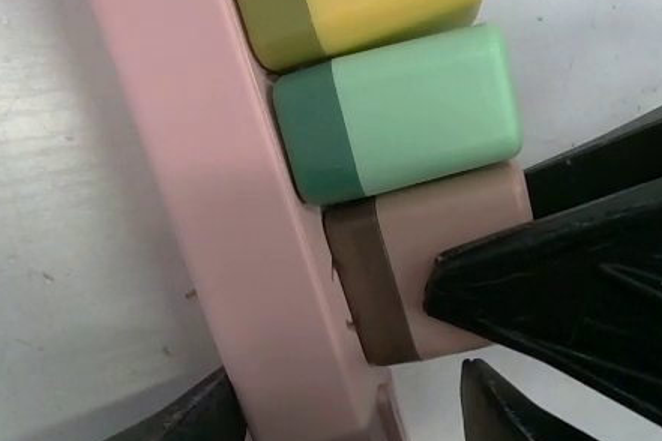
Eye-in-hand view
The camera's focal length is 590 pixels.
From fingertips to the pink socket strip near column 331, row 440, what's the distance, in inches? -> 1.0 in
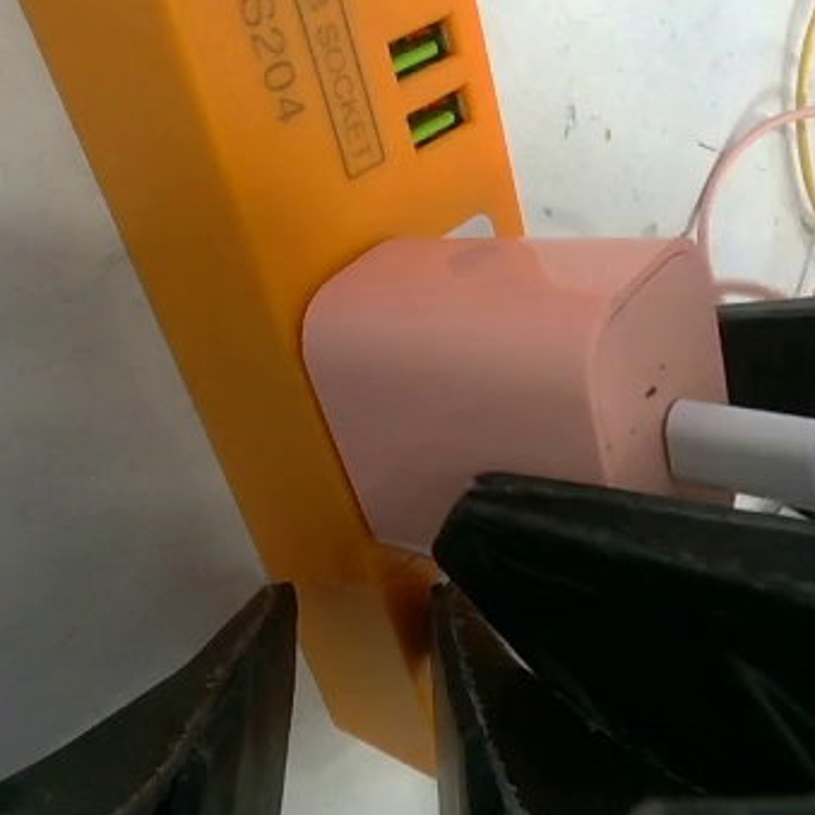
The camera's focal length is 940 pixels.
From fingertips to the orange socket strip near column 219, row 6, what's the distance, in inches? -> 3.4 in
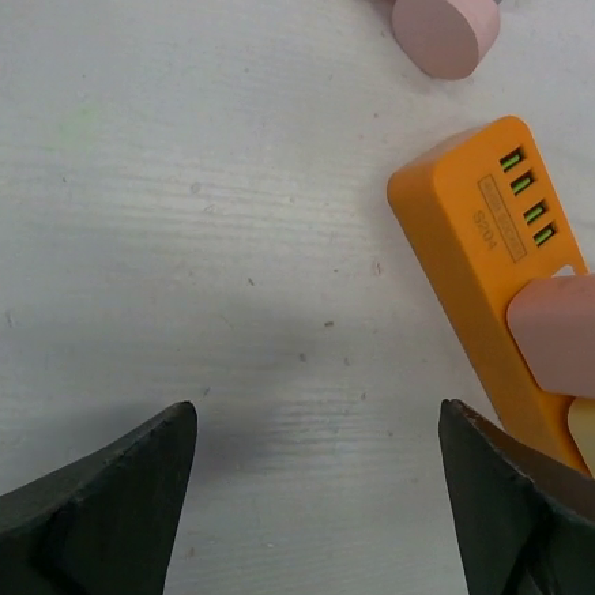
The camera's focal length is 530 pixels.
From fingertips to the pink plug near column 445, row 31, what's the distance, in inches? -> 5.4 in
